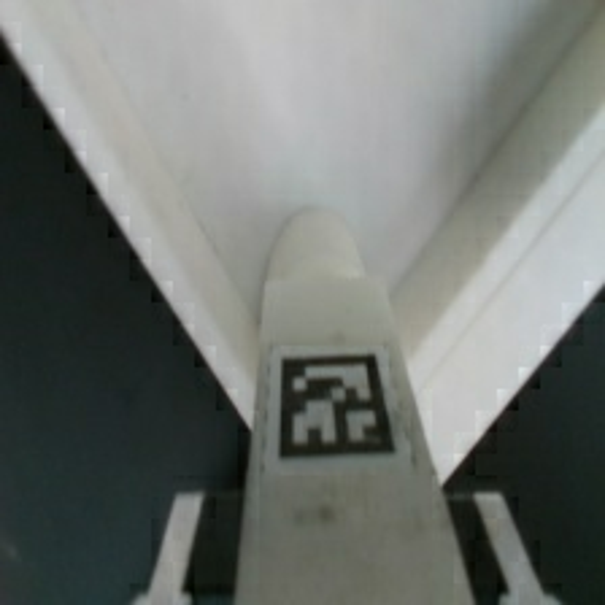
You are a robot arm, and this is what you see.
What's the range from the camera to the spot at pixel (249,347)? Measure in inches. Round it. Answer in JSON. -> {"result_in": 5}
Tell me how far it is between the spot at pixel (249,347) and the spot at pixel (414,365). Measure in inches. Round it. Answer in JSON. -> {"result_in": 2}
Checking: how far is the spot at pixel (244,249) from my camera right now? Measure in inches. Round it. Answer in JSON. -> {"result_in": 6}
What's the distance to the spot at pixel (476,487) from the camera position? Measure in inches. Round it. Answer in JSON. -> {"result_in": 7}
